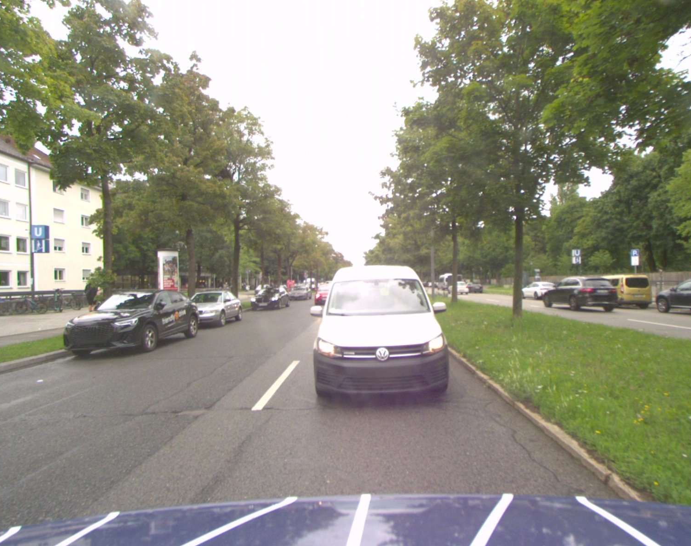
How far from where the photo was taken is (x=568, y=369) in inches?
245

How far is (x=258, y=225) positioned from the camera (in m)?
27.3

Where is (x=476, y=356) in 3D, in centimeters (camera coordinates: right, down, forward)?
(241, 152, 751)

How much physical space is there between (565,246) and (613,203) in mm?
19251

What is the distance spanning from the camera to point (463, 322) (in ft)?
39.9

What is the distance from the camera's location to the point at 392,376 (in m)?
4.80

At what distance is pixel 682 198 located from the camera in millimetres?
40430

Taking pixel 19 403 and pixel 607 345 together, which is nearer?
pixel 19 403

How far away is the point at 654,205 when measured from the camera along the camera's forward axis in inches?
1850

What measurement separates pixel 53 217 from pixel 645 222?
223ft

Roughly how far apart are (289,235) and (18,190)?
26051 mm

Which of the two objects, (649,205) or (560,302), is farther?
(649,205)

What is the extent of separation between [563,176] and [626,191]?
53710 millimetres

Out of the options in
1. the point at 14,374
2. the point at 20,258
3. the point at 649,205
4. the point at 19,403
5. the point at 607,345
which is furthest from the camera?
the point at 649,205

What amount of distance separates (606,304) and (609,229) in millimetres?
46732

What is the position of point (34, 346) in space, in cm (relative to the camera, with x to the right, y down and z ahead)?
(-862, 206, 1209)

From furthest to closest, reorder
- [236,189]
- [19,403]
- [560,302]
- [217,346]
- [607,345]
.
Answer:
[236,189] > [560,302] > [217,346] > [607,345] > [19,403]

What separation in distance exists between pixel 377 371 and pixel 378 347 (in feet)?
1.20

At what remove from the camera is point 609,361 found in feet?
22.5

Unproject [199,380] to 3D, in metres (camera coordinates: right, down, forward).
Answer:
(-2.61, 1.94, 7.62)

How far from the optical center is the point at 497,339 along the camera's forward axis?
9384mm

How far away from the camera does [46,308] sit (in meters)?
21.7

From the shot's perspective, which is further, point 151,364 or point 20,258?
point 20,258
